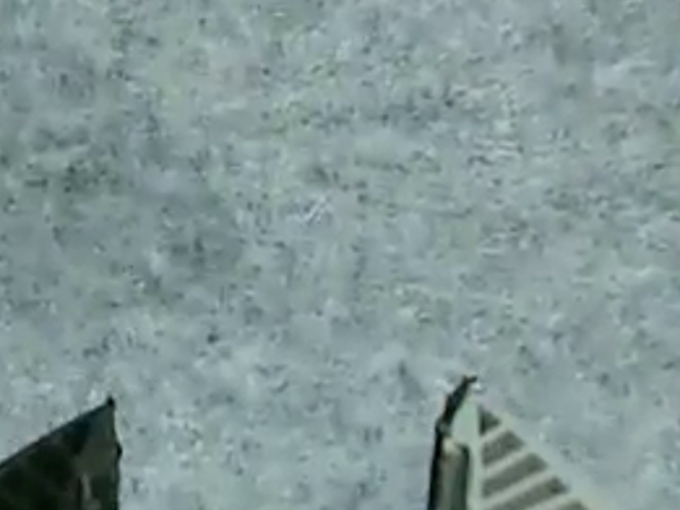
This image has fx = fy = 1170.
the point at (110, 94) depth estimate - 16 centimeters
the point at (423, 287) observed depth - 16 centimeters
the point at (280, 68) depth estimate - 16 centimeters
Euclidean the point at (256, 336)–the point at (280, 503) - 2 centimeters
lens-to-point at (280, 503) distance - 16 centimeters
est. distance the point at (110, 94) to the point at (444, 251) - 5 centimeters
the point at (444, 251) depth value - 16 centimeters
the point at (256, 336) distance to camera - 16 centimeters
